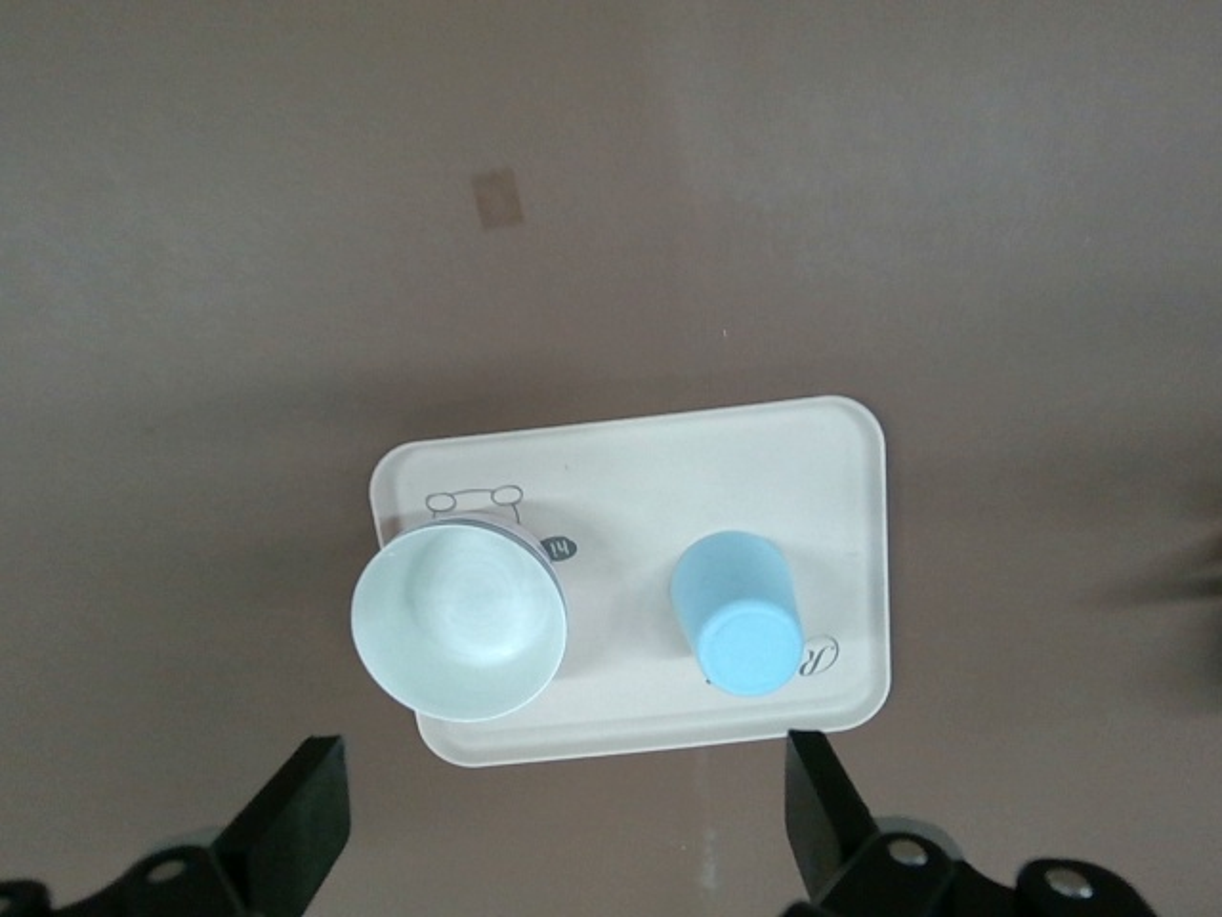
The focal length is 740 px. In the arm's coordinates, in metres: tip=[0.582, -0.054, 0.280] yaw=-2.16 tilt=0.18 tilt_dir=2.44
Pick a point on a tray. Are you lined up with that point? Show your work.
Tray: at (617, 495)
Spot straight below the gripper: (608, 442)
Gap right in the image ≈ 0.004 m
Gap up in the image ≈ -0.033 m
Image right, in the arm's axes = (cos(yaw), sin(yaw)) = (cos(-2.16), sin(-2.16)) = (-0.556, -0.831)
Image up, in the arm's axes = (-sin(yaw), cos(yaw)) = (0.831, -0.556)
Move = gap right × image right + gap up × image up = 0.004 × (-0.556, -0.831) + (-0.033) × (0.831, -0.556) = (-0.030, 0.015) m
New position = tip + move = (0.582, -0.054) + (-0.030, 0.015) = (0.552, -0.039) m
Distance to move = √((-0.030)² + 0.015²) = 0.034 m
Lined up (within 0.02 m)? 0.034 ≥ 0.02, so no
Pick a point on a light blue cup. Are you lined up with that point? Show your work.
Light blue cup: at (732, 583)
Spot straight below the gripper: (608, 442)
Gap right in the image ≈ 0.067 m
Gap up in the image ≈ -0.065 m
Image right, in the arm's axes = (cos(yaw), sin(yaw)) = (cos(-2.16), sin(-2.16)) = (-0.556, -0.831)
Image up, in the arm's axes = (-sin(yaw), cos(yaw)) = (0.831, -0.556)
Move = gap right × image right + gap up × image up = 0.067 × (-0.556, -0.831) + (-0.065) × (0.831, -0.556) = (-0.091, -0.020) m
New position = tip + move = (0.582, -0.054) + (-0.091, -0.020) = (0.491, -0.074) m
Distance to move = √((-0.091)² + (-0.020)²) = 0.093 m
Lined up (within 0.02 m)? 0.093 ≥ 0.02, so no
